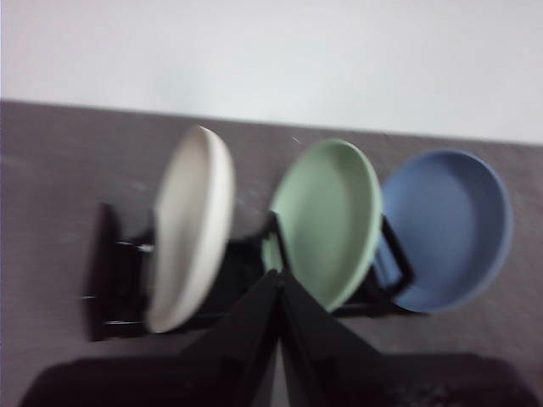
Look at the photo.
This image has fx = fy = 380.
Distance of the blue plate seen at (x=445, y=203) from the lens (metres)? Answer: about 0.483 m
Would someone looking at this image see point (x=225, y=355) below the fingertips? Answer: yes
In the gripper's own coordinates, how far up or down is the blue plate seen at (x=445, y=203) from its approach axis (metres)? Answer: down: 0.096 m
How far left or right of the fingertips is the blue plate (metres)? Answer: right: 0.209 m
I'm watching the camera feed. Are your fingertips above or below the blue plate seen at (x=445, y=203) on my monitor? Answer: below
